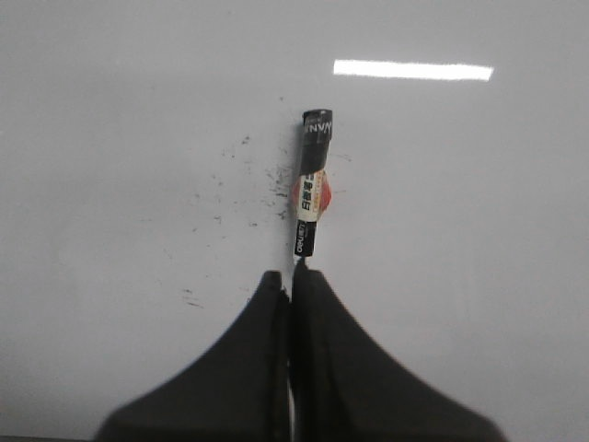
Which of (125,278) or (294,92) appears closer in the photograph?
(294,92)

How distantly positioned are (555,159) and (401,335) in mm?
181

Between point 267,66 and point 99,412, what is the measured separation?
12.85 inches

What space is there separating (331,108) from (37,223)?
9.74 inches

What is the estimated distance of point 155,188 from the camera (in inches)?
13.77

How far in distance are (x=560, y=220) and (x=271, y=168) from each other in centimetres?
22.6

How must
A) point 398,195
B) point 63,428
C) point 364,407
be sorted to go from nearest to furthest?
point 364,407 < point 398,195 < point 63,428

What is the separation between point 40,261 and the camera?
36.6 cm

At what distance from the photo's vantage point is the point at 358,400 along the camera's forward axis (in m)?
0.064

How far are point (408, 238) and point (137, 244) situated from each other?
21.5 cm

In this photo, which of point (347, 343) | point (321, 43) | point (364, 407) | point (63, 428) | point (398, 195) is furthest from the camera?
point (63, 428)

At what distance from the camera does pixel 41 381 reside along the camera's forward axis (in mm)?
390

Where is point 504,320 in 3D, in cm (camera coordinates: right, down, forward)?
(17.2, 9.9, 37.3)

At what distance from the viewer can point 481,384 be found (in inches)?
15.29

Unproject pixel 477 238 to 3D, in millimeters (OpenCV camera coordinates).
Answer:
(142, 29, 355)

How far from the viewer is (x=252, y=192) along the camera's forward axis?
348 millimetres

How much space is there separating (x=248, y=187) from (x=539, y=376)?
0.294 meters

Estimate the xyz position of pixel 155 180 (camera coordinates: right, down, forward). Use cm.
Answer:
(-10.8, -1.6, 34.8)

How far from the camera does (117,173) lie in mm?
348

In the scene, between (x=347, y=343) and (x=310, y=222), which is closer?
(x=347, y=343)

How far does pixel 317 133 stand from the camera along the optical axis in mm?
310

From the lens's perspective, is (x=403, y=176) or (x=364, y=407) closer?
(x=364, y=407)

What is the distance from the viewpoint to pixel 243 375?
0.071m
